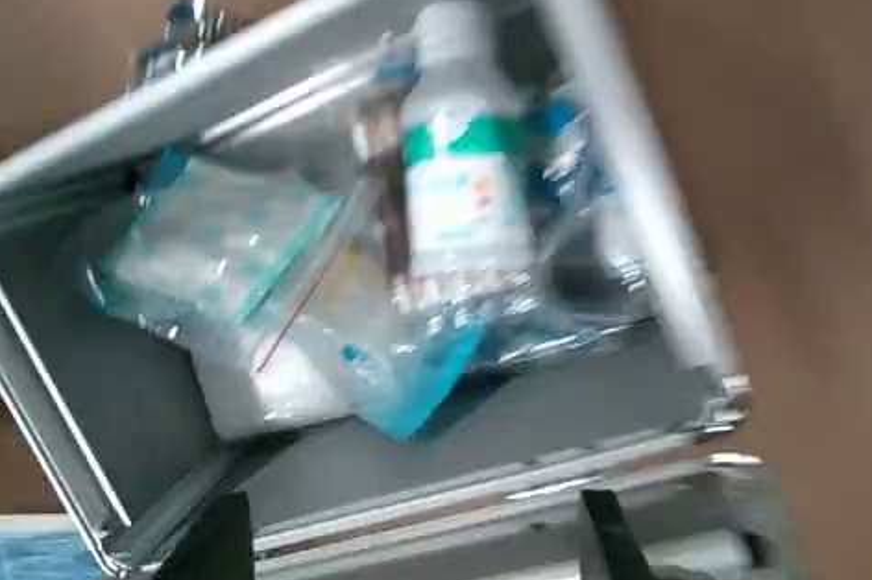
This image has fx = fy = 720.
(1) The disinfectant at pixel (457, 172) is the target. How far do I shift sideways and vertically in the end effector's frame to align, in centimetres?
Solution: 0.8 to the right, 7.3 up
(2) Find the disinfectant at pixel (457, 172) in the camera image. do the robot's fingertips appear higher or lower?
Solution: lower
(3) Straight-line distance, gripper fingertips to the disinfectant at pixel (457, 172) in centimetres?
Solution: 12.4
